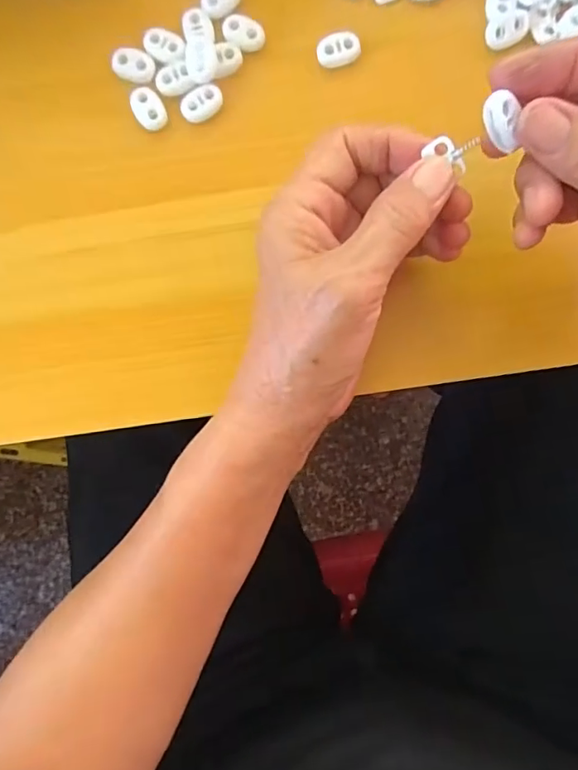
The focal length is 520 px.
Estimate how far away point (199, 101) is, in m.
0.268
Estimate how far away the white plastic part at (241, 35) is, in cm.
27.0
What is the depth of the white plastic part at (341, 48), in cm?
27.0
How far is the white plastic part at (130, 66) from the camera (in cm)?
27.0
